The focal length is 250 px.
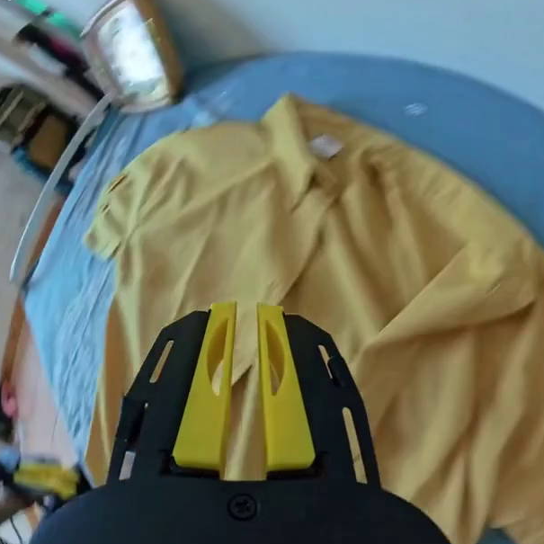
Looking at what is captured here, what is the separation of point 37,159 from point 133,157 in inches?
77.29

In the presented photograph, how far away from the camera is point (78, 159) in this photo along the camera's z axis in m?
1.717

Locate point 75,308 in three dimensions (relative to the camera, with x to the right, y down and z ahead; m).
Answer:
(-0.494, 0.077, 0.512)

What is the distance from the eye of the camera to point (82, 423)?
39.1cm

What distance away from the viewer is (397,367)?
0.689 feet

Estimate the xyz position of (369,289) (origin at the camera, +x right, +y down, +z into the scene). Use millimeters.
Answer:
(98, 16, 247)

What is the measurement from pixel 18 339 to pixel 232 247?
401.9 cm

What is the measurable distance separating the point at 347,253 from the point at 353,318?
0.070m

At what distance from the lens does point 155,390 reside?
0.066 meters

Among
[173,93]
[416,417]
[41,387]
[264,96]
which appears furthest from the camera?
[41,387]

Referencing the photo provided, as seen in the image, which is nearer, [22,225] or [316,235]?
[316,235]

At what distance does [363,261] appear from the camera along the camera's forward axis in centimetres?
25.9

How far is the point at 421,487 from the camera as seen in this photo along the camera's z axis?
159mm

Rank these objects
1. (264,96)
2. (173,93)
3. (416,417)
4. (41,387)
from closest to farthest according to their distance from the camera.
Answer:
(416,417) → (264,96) → (173,93) → (41,387)

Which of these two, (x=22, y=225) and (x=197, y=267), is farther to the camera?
(x=22, y=225)

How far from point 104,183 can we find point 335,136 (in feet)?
2.204

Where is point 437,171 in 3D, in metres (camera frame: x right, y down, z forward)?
(0.189, -0.120, 0.249)

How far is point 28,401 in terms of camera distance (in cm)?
185.7

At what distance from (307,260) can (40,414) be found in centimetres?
325.0

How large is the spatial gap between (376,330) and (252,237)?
0.631 feet

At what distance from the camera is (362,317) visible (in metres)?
0.240

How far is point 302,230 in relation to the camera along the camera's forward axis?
304 millimetres
